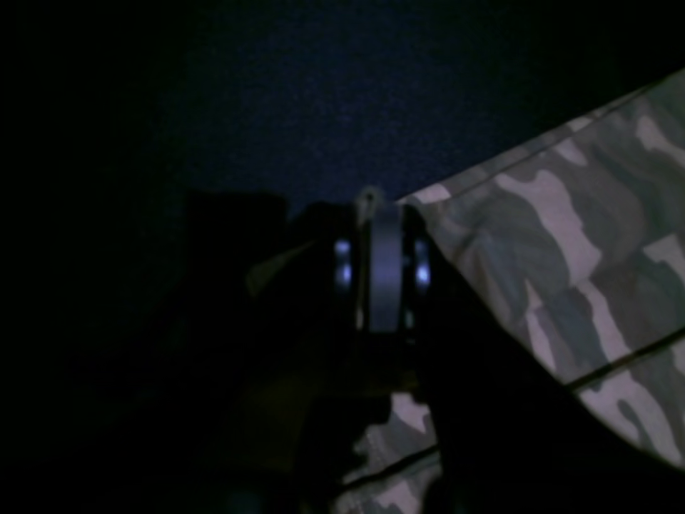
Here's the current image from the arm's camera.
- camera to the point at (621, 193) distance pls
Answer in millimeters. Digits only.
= 148
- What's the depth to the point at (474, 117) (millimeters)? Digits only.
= 159
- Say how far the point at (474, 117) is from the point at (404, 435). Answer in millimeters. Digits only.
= 134
